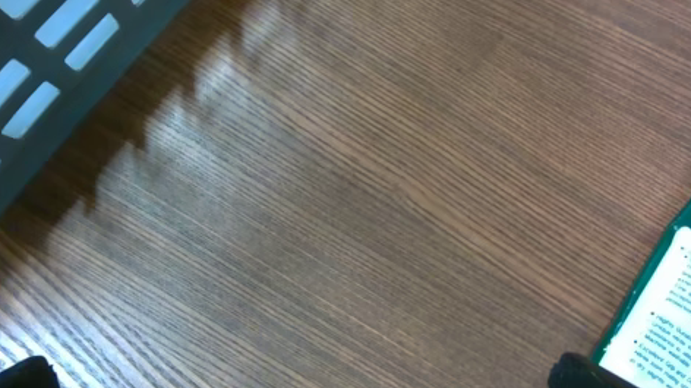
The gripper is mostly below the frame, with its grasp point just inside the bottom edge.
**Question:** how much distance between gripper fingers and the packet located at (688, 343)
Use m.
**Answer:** 0.198 metres

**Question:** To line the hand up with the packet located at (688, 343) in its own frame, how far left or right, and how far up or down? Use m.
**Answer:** right by 0.165 metres, down by 0.067 metres

